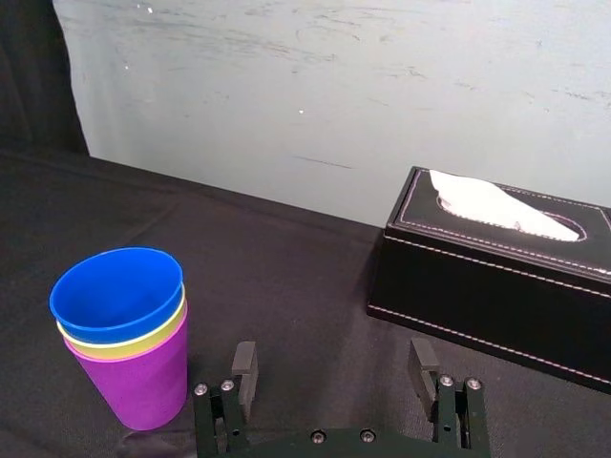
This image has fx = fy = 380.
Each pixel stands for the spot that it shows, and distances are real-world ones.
[INFO] pixel (40, 95)–pixel (10, 330) distance: 26 inches.
[INFO] pixel (462, 360) camera distance: 12 inches.
[INFO] proximity winner pixel (244, 59) vs pixel (10, 330): Pixel (10, 330).
